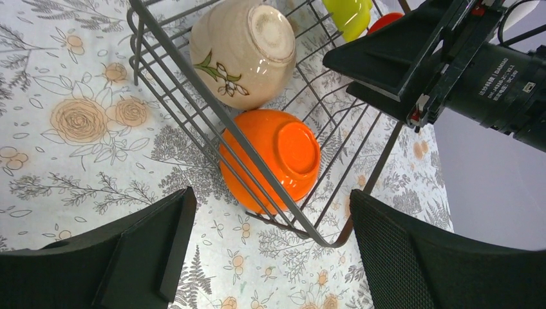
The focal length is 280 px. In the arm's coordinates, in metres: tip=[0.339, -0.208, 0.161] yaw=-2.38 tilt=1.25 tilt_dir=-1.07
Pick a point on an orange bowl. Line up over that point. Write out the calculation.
Orange bowl: at (281, 138)
Where the gripper would land: (173, 211)
Error right in the image: about 0.066 m
Error up in the image: about 0.067 m
Image right, in the arm's axes = (cos(yaw), sin(yaw)) = (cos(-2.38), sin(-2.38)) = (-0.724, -0.690)
Image up, in the arm's axes = (-sin(yaw), cos(yaw)) = (0.690, -0.724)
Move = error right * image right + error up * image up = 0.066 * (-0.724, -0.690) + 0.067 * (0.690, -0.724) = (-0.002, -0.094) m
Target = tip + move = (0.339, -0.208) + (-0.002, -0.094) = (0.337, -0.302) m
Distance to move = sqrt((-0.002)^2 + (-0.094)^2) = 0.094 m
Lined up before the move (within 0.02 m)? 0.094 >= 0.02, so no
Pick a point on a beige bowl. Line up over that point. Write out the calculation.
Beige bowl: at (241, 38)
Where the gripper would land: (173, 211)
Error right in the image: about 0.016 m
Error up in the image: about 0.148 m
Image right, in the arm's axes = (cos(yaw), sin(yaw)) = (cos(-2.38), sin(-2.38)) = (-0.724, -0.690)
Image up, in the arm's axes = (-sin(yaw), cos(yaw)) = (0.690, -0.724)
Move = error right * image right + error up * image up = 0.016 * (-0.724, -0.690) + 0.148 * (0.690, -0.724) = (0.091, -0.118) m
Target = tip + move = (0.339, -0.208) + (0.091, -0.118) = (0.430, -0.326) m
Distance to move = sqrt(0.091^2 + (-0.118)^2) = 0.149 m
Lined up before the move (within 0.02 m)? 0.149 >= 0.02, so no
